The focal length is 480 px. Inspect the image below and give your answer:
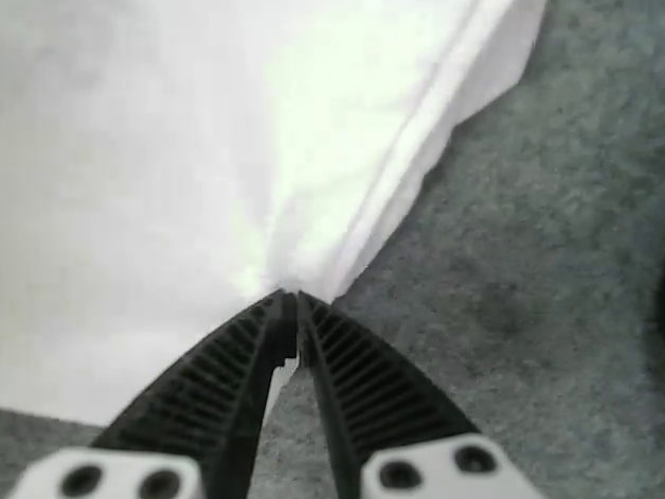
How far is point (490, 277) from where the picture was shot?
0.126m

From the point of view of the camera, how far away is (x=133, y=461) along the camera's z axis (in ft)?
0.243

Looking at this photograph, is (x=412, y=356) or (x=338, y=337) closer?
(x=338, y=337)

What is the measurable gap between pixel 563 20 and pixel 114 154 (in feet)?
0.353

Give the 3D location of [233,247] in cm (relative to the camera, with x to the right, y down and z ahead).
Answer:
(-2.6, -0.1, 12.4)

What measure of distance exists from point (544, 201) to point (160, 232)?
97mm

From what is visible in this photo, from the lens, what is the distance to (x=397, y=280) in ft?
0.417

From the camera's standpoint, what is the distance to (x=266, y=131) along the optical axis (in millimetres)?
115

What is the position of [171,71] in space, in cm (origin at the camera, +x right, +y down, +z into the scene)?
(-3.7, -4.1, 11.0)

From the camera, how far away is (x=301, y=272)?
123 millimetres

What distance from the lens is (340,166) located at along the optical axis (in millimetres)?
115

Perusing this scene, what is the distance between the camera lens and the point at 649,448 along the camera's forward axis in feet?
0.488

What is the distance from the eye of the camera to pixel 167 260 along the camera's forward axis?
5.02 inches

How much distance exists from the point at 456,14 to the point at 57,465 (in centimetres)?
11.2

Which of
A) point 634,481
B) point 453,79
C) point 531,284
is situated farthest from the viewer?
point 634,481

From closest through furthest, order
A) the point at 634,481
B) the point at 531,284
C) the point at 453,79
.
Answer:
the point at 453,79, the point at 531,284, the point at 634,481

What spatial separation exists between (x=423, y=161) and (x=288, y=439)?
9.3 centimetres

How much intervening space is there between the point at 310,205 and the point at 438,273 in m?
0.038

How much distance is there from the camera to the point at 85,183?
0.120m

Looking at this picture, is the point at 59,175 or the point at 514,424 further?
the point at 514,424

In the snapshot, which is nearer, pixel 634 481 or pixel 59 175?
pixel 59 175

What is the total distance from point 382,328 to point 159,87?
0.083 meters

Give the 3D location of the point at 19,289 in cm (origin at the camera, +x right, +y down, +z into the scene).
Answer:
(-8.6, 1.1, 13.1)
